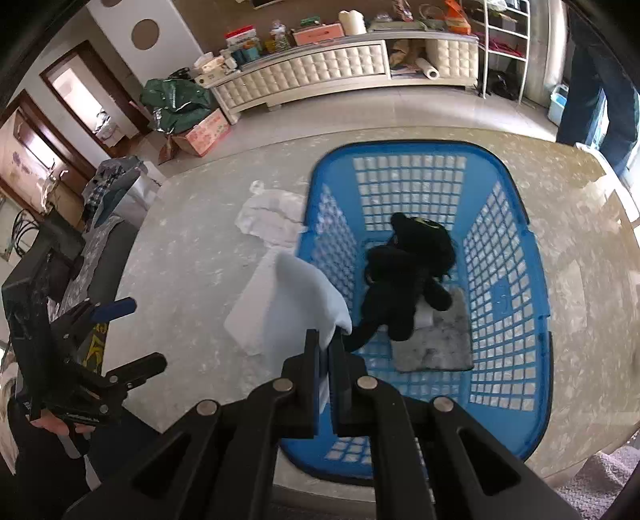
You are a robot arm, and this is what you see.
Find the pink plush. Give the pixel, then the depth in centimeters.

not in the image

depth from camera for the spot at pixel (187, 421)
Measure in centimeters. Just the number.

5.6

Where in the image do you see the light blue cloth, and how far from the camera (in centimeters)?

(298, 308), 14.0 cm

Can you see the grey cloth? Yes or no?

yes

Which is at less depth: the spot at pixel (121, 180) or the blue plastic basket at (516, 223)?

blue plastic basket at (516, 223)

